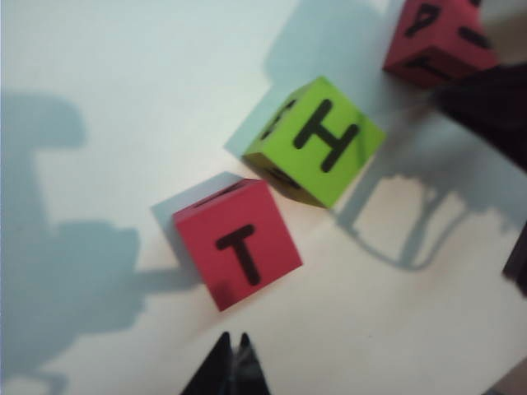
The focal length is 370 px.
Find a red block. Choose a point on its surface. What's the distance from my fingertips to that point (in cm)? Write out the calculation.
Where the fingertips would meet: at (233, 348), depth ≈ 9.5 cm
Red block: at (236, 239), depth ≈ 18.8 cm
Ahead = object depth − fingertip depth = 18.8 − 9.5 = 9.3 cm
Right of the fingertips ≈ -0.8 cm
Down from the fingertips ≈ -1.7 cm
Straight-line distance = √(ahead² + right² + down²) = √(9.3² + (-0.8)² + (-1.7)²) = 9.5 cm
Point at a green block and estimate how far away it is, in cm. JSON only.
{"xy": [315, 144], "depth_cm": 19.5}
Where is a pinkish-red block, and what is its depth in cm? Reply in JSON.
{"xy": [440, 44], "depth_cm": 20.8}
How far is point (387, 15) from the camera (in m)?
0.254
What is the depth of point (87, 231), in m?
0.215
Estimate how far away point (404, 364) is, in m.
0.280
